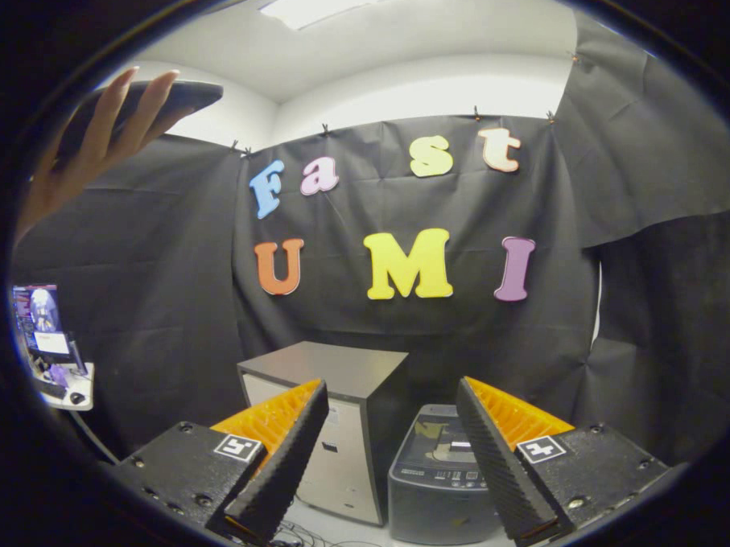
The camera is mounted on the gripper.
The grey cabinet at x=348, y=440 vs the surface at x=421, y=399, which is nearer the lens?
The grey cabinet at x=348, y=440 is closest.

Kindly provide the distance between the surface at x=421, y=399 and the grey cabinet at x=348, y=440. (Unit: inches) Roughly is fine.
28 inches or so.

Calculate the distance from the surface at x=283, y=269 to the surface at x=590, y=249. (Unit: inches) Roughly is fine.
roughly 55 inches

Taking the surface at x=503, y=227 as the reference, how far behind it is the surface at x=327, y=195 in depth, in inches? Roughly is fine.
Roughly 10 inches.

